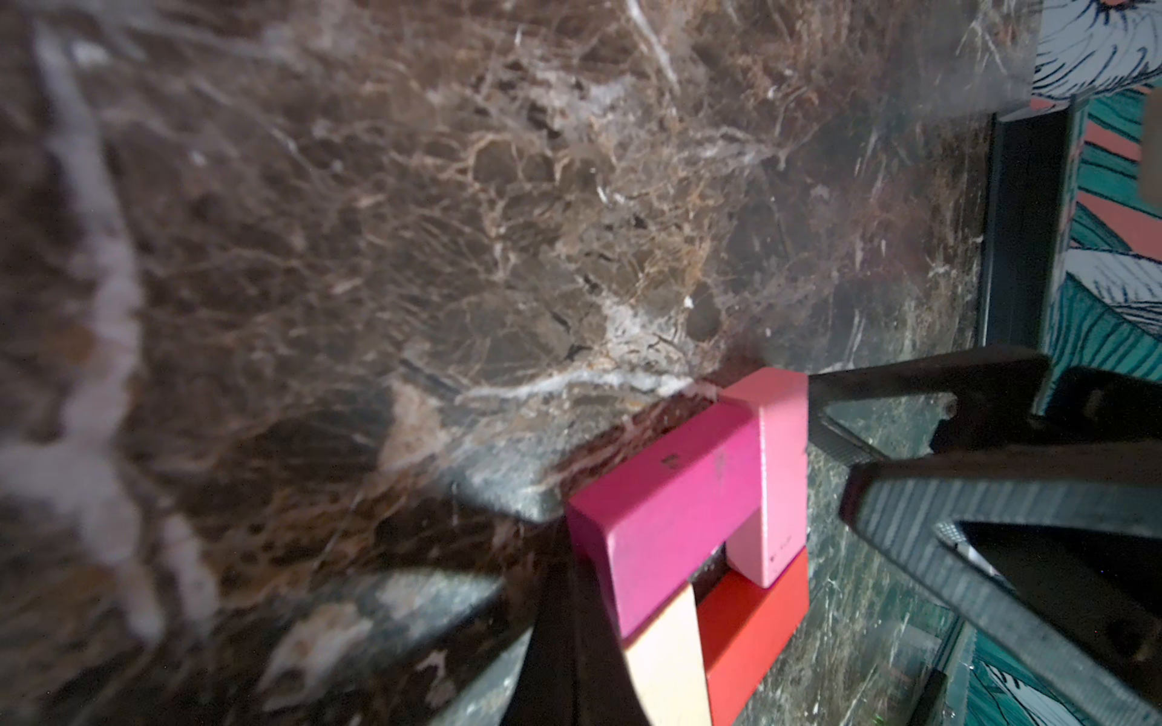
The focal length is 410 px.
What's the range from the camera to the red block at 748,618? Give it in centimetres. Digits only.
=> 12.8
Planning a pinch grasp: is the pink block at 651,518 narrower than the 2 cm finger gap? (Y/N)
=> N
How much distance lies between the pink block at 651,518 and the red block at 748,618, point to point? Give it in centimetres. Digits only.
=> 6.6
